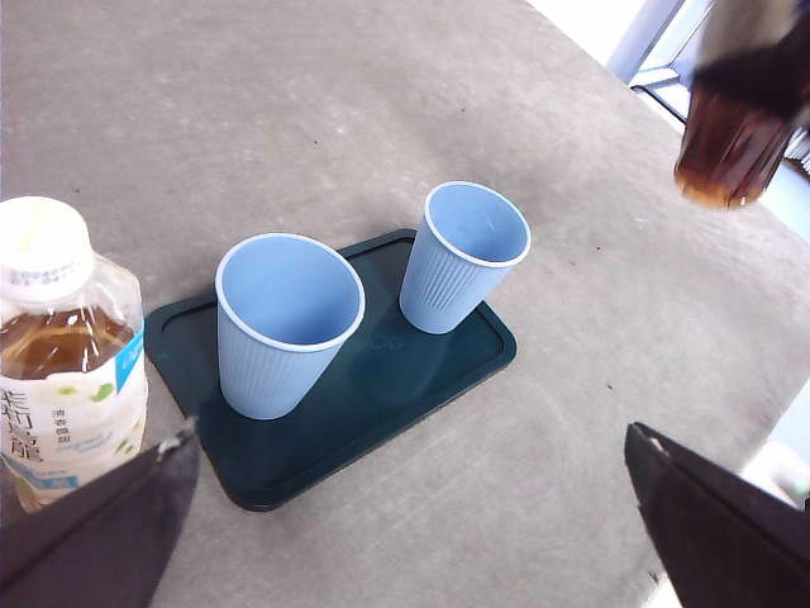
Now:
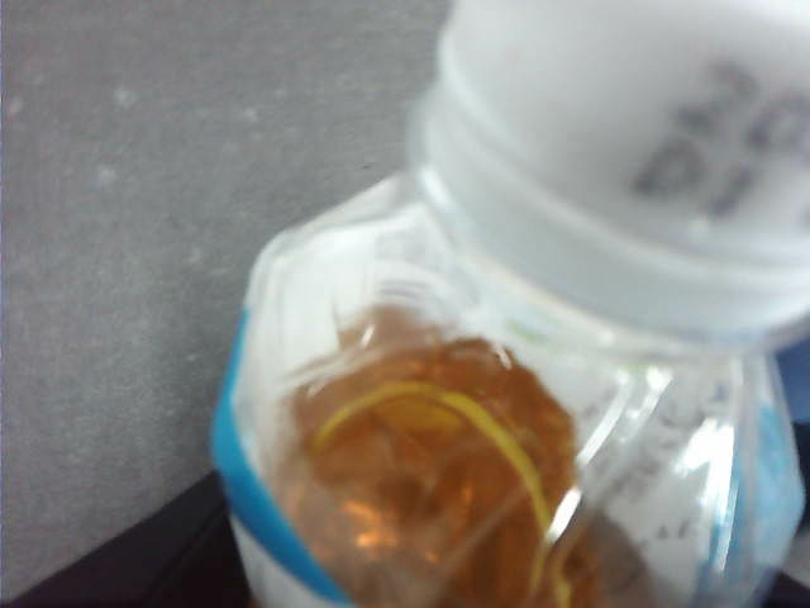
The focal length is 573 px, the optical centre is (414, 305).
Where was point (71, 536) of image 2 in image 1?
out of view
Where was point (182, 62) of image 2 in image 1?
out of view
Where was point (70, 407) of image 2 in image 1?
out of view
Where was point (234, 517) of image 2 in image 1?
on the gripper
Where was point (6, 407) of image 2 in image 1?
out of view
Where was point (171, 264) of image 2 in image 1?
out of view
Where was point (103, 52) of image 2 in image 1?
out of view
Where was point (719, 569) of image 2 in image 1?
on the gripper
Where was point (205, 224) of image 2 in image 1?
out of view
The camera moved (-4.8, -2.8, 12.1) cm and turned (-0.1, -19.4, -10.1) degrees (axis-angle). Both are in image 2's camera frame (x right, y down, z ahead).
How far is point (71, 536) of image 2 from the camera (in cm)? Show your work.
In image 1: out of view, so can't triangulate
Estimated depth ~ 24.3 cm
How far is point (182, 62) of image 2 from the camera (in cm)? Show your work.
In image 1: out of view, so can't triangulate
Estimated depth ~ 41.5 cm
